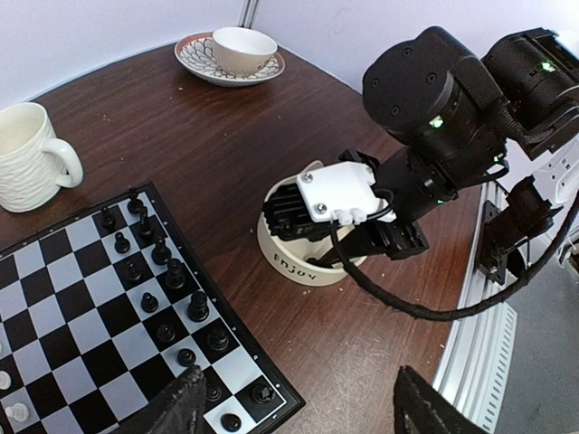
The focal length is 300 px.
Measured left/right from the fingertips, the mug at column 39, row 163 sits 26.7 cm to the left.
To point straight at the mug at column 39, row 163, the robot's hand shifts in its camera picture up.
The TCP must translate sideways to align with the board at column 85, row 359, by 17.7 cm to the left.
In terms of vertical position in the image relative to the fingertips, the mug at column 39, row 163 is further up.
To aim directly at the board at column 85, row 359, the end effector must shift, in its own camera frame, down.
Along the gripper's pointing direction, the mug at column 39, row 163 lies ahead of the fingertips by 17.0 cm.
